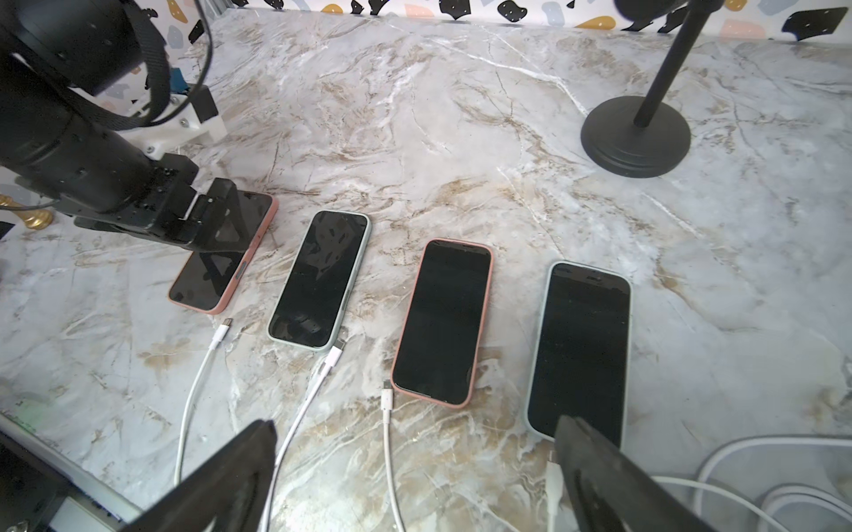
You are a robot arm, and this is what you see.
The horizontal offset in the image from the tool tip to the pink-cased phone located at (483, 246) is 6 cm right.
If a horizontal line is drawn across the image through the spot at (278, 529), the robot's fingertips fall above it.
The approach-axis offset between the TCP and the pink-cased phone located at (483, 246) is 22 cm.
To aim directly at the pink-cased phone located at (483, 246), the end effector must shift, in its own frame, down.
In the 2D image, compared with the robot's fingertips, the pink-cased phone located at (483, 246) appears higher.
